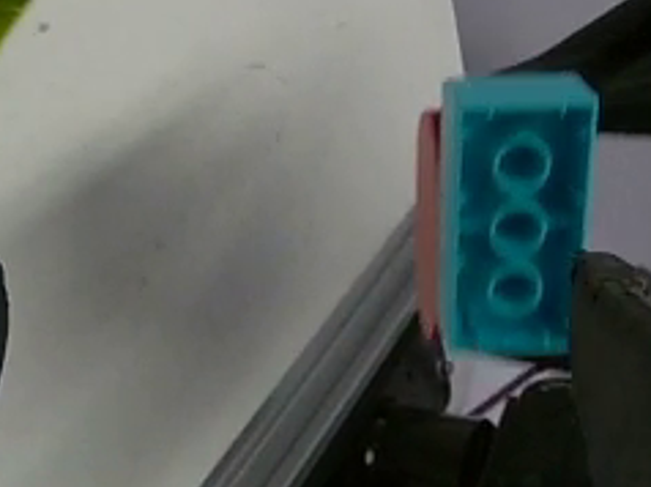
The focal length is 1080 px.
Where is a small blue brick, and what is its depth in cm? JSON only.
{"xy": [515, 129], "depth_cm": 23.8}
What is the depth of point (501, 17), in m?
0.743
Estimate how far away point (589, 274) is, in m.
0.138
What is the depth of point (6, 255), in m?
0.353
